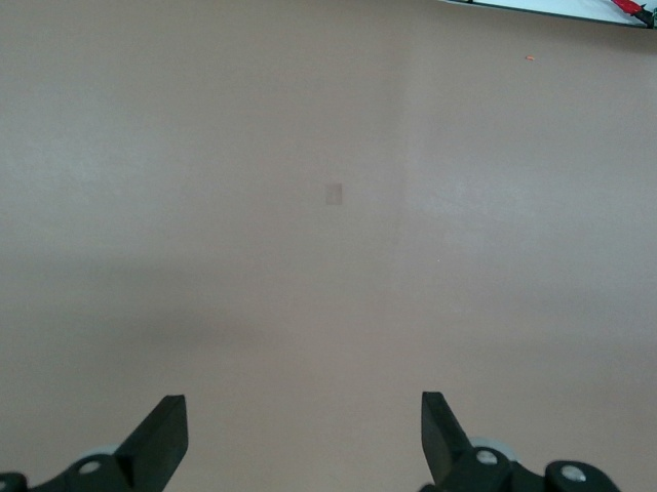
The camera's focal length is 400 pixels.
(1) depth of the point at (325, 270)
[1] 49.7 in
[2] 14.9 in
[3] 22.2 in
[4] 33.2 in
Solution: 3
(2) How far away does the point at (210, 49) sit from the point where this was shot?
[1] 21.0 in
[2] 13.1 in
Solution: 1
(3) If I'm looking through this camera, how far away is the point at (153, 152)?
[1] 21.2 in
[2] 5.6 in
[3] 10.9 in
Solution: 1
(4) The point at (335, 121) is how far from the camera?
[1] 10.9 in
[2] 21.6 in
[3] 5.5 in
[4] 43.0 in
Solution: 2
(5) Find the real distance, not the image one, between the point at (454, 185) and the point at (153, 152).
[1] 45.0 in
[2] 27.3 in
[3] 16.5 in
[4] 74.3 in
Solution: 3
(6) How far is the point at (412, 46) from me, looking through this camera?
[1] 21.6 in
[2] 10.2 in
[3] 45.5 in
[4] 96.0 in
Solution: 1
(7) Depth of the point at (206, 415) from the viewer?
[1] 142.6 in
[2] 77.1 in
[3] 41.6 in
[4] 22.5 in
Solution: 4
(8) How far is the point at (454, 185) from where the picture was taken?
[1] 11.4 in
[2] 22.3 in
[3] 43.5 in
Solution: 2
